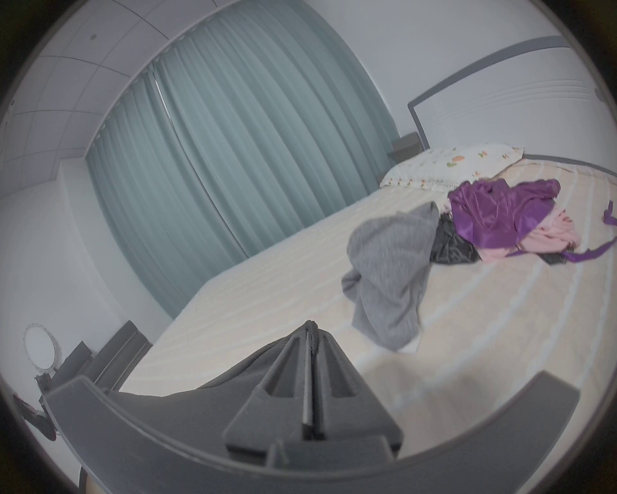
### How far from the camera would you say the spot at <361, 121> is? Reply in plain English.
In this image, the depth of the spot at <361, 121> is roughly 114.0 centimeters.

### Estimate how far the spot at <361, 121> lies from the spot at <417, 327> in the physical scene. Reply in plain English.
The spot at <417, 327> and the spot at <361, 121> sit about 152.2 centimeters from each other.

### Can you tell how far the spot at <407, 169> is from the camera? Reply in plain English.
The spot at <407, 169> appears at a camera distance of 73.3 centimeters.

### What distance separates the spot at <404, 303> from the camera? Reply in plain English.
The spot at <404, 303> appears at a camera distance of 18.5 centimeters.

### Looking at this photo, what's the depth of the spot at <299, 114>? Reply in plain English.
Seen from the camera, the spot at <299, 114> lies at a depth of 108.0 centimeters.

